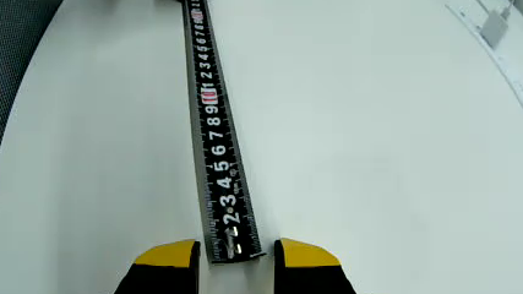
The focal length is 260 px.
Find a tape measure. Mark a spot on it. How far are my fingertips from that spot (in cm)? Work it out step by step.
Where the fingertips would meet: at (243, 230), depth: about 12.5 cm
Tape measure: at (224, 197), depth: about 13.3 cm
Ahead = object depth - fingertip depth = 13.3 - 12.5 = 0.8 cm
Right of the fingertips: about -1.0 cm
Down from the fingertips: about -1.6 cm
Straight-line distance = sqrt(ahead^2 + right^2 + down^2) = sqrt(0.8^2 + (-1.0)^2 + (-1.6)^2) = 2.0 cm
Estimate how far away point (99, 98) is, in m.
0.178
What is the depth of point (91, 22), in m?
0.251
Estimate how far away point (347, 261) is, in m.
0.116
